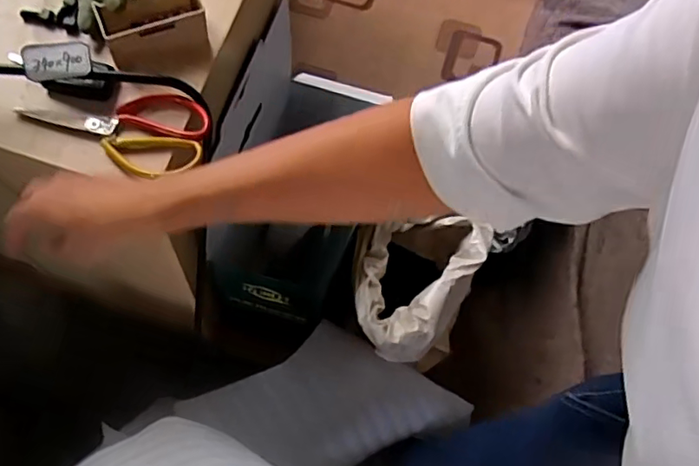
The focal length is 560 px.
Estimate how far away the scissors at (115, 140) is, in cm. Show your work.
Edges: (29, 122), (198, 103)
Physical span parallel to the image plane ≈ 17.6 cm
Apparent span = √((198 − 29)² + (122 − 103)²) = 170 px
Distance from the camera = focal length × physical span / apparent span = 560 × 17.6 / 170 = 58.0 cm
